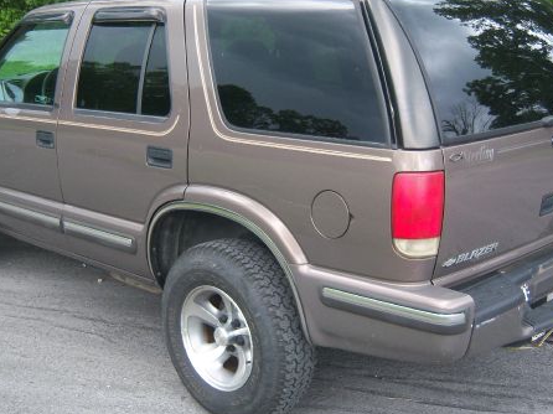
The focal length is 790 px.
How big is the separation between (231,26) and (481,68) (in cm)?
111

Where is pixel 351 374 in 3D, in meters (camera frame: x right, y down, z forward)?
(0.38, 0.86, 4.09)

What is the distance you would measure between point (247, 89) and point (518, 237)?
1.32 meters

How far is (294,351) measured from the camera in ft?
10.9

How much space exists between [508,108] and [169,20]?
5.34ft

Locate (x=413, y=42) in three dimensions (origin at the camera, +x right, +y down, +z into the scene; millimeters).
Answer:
(528, -634, 3060)

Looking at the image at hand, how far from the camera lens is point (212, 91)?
3556 millimetres

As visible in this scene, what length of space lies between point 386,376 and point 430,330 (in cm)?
121

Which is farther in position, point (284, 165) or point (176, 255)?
point (176, 255)

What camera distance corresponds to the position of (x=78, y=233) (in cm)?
428

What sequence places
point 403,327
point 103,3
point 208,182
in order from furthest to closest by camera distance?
point 103,3 → point 208,182 → point 403,327

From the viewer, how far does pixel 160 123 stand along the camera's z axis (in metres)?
3.75

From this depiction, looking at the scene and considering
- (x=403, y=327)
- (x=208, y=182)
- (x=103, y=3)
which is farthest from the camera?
(x=103, y=3)

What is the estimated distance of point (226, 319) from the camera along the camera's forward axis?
359 centimetres

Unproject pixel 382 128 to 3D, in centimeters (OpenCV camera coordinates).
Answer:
(40, -30, 299)

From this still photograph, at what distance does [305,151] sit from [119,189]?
4.02ft

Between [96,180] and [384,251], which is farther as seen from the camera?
[96,180]

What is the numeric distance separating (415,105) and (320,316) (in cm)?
92

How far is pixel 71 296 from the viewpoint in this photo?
511cm

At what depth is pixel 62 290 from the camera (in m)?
5.21

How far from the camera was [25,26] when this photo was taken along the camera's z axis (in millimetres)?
4772

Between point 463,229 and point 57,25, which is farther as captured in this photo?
point 57,25

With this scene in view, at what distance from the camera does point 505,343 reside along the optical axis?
10.4ft
